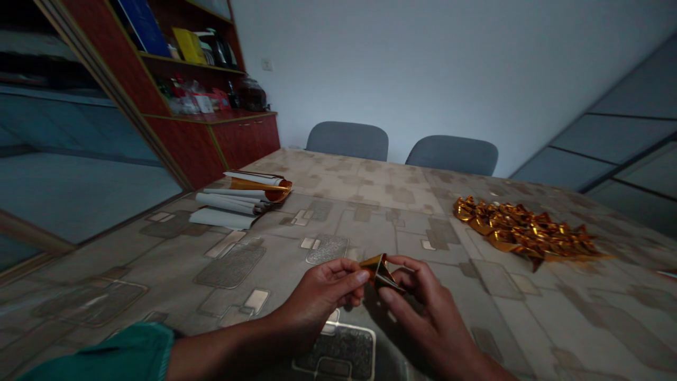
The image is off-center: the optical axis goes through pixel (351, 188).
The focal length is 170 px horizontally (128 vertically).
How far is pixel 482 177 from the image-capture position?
0.744 meters

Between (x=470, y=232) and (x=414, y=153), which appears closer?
(x=470, y=232)

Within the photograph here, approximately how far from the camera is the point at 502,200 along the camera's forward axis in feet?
1.832

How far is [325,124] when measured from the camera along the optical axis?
764 mm

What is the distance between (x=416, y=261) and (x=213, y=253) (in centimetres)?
31.9

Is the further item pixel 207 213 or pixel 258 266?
pixel 207 213

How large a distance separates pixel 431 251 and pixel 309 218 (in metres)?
0.271

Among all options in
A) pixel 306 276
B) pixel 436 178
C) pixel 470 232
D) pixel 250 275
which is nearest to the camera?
pixel 306 276

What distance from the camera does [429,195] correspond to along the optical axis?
541 millimetres

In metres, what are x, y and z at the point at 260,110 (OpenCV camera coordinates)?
(-0.813, -0.929, 1.493)

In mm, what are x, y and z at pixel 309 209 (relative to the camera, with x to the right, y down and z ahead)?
(-102, 69, 404)

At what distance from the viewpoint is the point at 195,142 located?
3.536ft

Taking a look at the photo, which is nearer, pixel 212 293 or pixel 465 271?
pixel 212 293

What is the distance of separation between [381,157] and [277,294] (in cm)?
78.2

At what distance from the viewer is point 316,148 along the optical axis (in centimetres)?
80.1

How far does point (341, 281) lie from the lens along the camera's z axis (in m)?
0.201

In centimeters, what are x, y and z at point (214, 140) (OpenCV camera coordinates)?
(-86.6, -39.6, 105.1)

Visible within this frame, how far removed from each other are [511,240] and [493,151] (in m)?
0.649

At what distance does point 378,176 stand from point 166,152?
5.035ft

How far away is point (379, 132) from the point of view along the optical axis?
0.803 m

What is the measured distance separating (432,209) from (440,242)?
0.453ft

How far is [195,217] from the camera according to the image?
0.333m

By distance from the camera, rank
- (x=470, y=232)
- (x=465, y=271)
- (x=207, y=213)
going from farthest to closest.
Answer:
(x=470, y=232)
(x=207, y=213)
(x=465, y=271)
